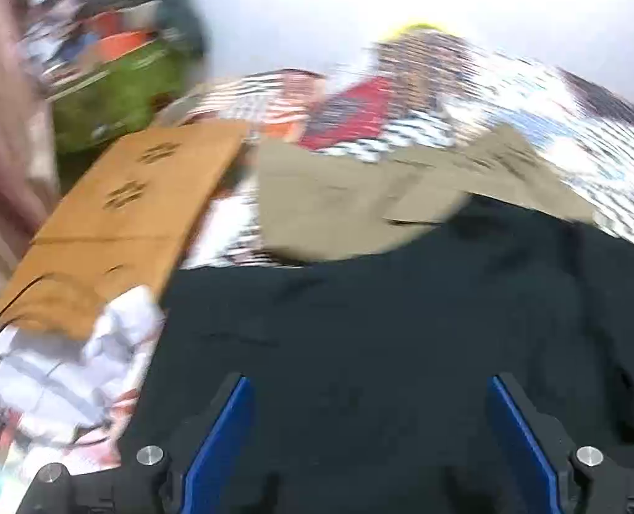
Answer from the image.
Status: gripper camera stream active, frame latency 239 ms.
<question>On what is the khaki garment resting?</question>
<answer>The khaki garment is resting on the patterned bedspread.</answer>
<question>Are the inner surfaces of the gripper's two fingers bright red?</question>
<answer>No, the inner surfaces of the gripper's fingers are blue.</answer>
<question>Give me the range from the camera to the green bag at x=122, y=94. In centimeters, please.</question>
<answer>roughly 118.4 cm</answer>
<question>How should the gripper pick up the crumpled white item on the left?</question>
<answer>Pinch a raised fold gently.</answer>
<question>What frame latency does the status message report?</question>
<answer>239 ms.</answer>
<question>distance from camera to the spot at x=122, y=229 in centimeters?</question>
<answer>roughly 52.0 cm</answer>
